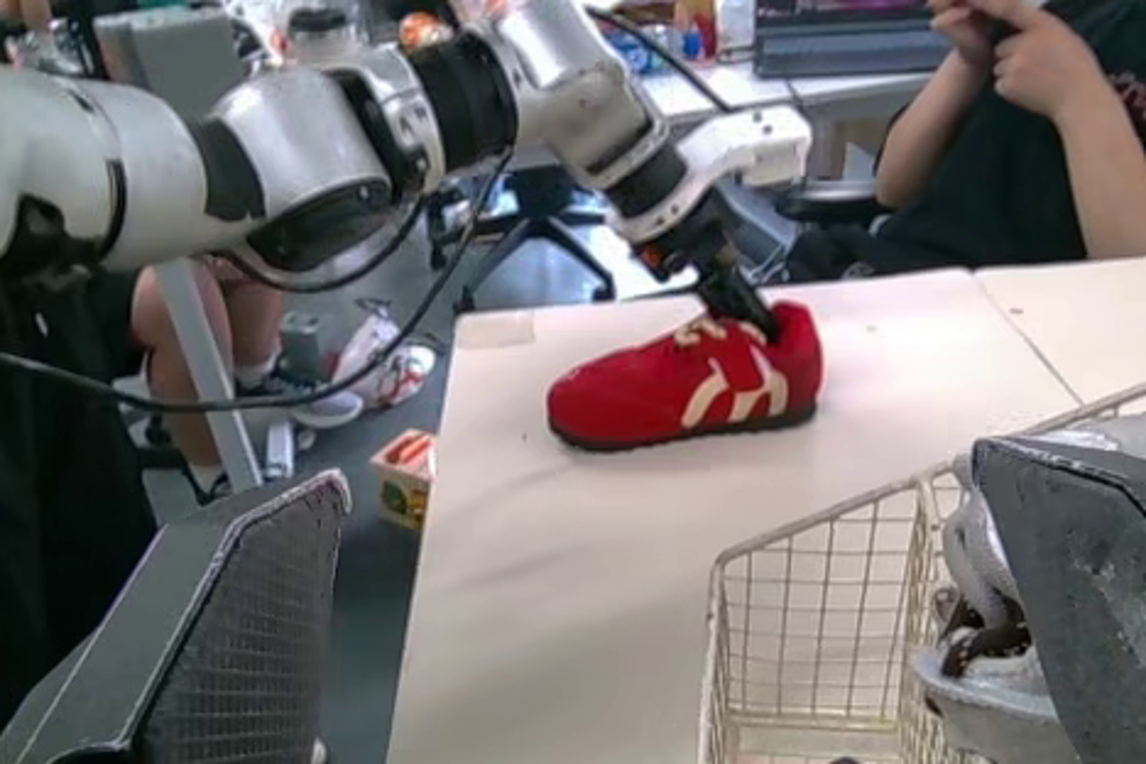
Q1. Set the gripper width for the red shoe: how wide is it? [centimeters]
A1. About 6.2 cm.

Q2. How far is the red shoe from where the picture was taken? [centimeters]
A2. Depth: 53.8 cm.

Q3. length the red shoe please
[centimeters]
A3. It comes to about 16.0 cm.

